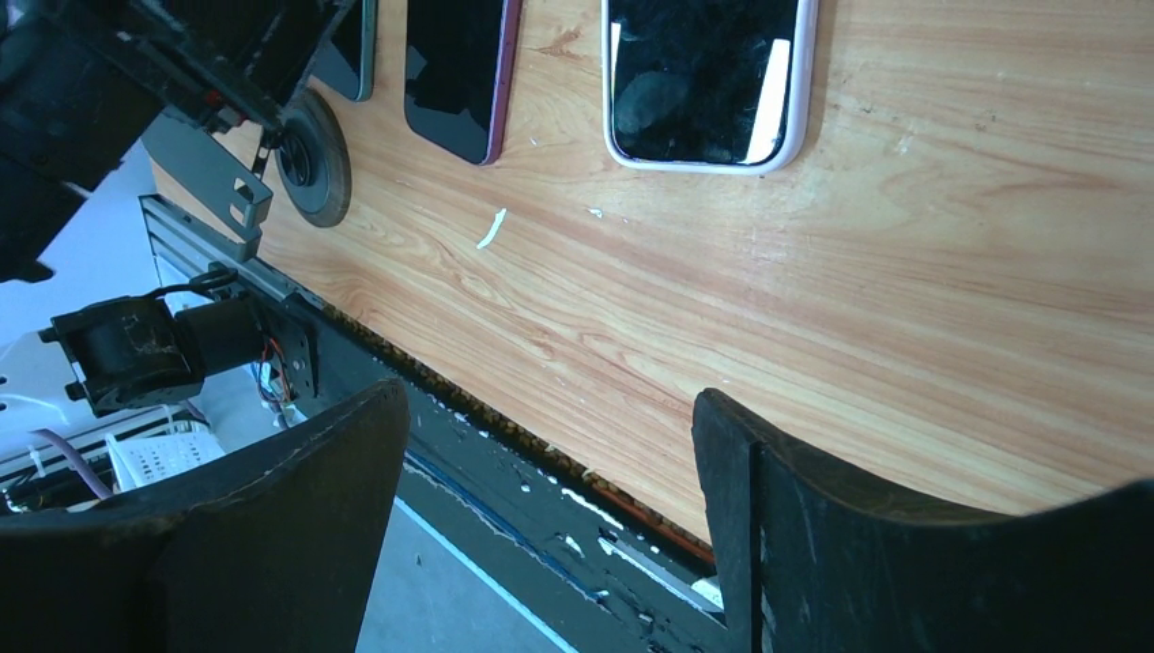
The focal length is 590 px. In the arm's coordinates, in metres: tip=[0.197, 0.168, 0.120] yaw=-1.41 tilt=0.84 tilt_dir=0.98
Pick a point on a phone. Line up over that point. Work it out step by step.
Phone: pixel (706, 60)
Going straight down, the gripper lands at: (734, 295)
Error right in the image ≈ -0.010 m
Error up in the image ≈ 0.084 m
Image right, in the arm's axes = (cos(yaw), sin(yaw)) = (cos(-1.41), sin(-1.41)) = (0.160, -0.987)
Image up, in the arm's axes = (-sin(yaw), cos(yaw)) = (0.987, 0.160)
Move = error right × image right + error up × image up = -0.010 × (0.160, -0.987) + 0.084 × (0.987, 0.160) = (0.081, 0.023) m
Target = tip + move = (0.197, 0.168) + (0.081, 0.023) = (0.278, 0.191) m
Distance to move = √(0.081² + 0.023²) = 0.084 m
Lined up already (within 0.02 m)? 0.084 ≥ 0.02, so no
